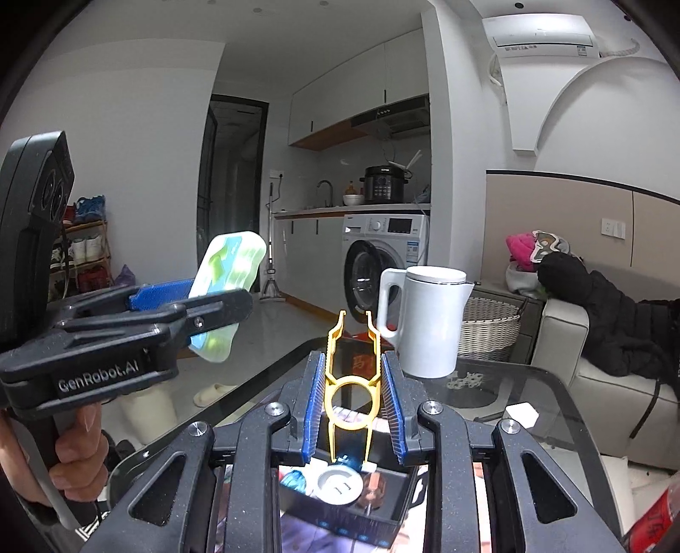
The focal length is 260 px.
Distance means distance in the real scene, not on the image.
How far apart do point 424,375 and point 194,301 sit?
507 mm

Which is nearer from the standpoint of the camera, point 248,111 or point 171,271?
point 171,271

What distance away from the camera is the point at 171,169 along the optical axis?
128.8 cm

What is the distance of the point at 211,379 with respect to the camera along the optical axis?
115.5cm

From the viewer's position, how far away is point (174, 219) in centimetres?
139.3

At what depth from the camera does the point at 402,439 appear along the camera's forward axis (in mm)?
70

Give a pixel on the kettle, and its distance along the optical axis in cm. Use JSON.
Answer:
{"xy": [432, 320], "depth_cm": 50.5}

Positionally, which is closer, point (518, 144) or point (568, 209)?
point (568, 209)

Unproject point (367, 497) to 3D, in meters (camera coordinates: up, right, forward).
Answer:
(-0.219, 0.017, 0.219)

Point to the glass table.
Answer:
[531, 383]

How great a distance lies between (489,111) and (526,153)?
16.63 inches

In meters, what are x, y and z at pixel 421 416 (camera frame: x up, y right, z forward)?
(-0.040, 0.023, 0.077)

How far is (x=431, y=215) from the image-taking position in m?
1.238

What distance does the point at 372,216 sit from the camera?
1.477m

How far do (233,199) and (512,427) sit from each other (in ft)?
10.985

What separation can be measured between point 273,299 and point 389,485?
245.2 cm

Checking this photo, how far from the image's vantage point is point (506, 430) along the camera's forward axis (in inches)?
2.45

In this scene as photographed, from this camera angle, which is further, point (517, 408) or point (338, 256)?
point (338, 256)

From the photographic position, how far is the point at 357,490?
0.235m

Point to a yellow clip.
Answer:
(352,383)
